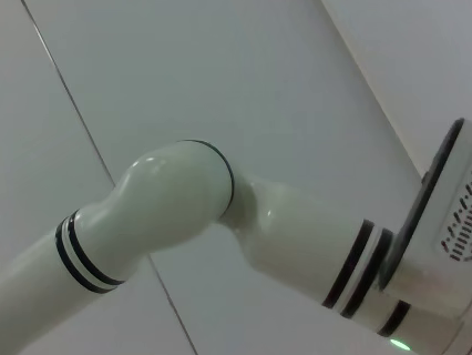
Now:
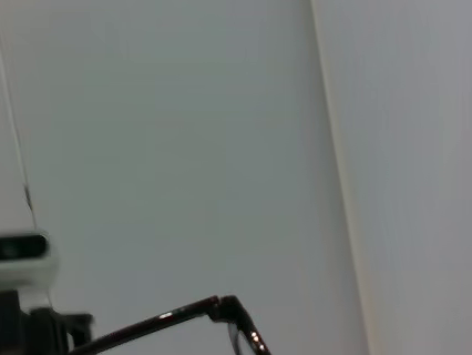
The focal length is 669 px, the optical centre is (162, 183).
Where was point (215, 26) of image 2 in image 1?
[280, 87]
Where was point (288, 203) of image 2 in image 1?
[396, 218]
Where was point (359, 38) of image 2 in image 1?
[409, 57]
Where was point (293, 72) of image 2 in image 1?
[361, 104]
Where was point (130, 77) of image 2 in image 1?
[222, 151]
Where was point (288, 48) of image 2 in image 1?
[350, 86]
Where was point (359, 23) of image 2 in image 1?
[404, 45]
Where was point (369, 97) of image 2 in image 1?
[436, 102]
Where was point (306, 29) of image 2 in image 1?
[360, 65]
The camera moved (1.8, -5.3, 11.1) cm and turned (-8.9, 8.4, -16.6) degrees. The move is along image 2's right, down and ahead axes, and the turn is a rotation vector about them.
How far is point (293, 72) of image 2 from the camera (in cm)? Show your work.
Same point in image 1: (361, 104)
Lens distortion: small
Without the rotation = (361, 104) rotated by (8.9, -8.4, 16.6) degrees = (291, 48)
Disparity in y = 48 − 72 = -24 px
Pixels from centre = 48 − 183 = -135 px
Depth = (focal length × move down − pixels from centre × move ahead) / disparity = (669 × (-5.3) − (-135) × 11.1) / (-24) = (-3545.7 − (-1498.5)) / (-24) = -2047.2 / (-24) = 85.3 cm
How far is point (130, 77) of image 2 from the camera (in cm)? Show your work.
Same point in image 1: (222, 151)
Lens distortion: small
Without the rotation = (222, 151) rotated by (8.9, -8.4, 16.6) degrees = (147, 51)
Disparity in y = 51 − 77 = -26 px
Pixels from centre = 51 − 183 = -132 px
Depth = (focal length × move down − pixels from centre × move ahead) / disparity = (669 × (-5.3) − (-132) × 11.1) / (-26) = (-3545.7 − (-1465.2)) / (-26) = -2080.5 / (-26) = 80.0 cm
